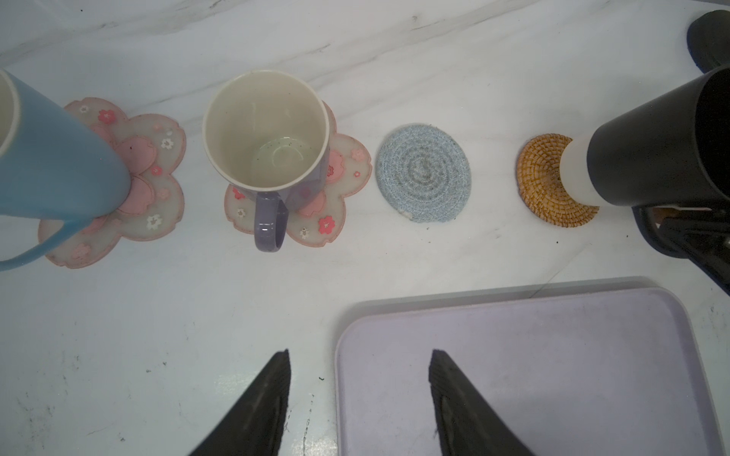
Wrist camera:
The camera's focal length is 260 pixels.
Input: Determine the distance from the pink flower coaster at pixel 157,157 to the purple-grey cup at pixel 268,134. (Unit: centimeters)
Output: About 11.2 cm
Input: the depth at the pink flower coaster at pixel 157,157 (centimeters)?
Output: About 25.3 cm
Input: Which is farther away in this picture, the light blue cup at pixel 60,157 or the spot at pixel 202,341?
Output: The spot at pixel 202,341
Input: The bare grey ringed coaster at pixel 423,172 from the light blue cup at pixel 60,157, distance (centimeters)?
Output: About 29.0 cm
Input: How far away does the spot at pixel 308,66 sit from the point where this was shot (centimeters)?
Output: About 29.4 cm
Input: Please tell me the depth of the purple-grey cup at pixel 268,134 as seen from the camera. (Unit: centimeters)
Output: About 25.2 cm
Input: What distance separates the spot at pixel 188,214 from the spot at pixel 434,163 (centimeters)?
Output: About 25.6 cm
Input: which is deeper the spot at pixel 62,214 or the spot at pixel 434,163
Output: The spot at pixel 434,163
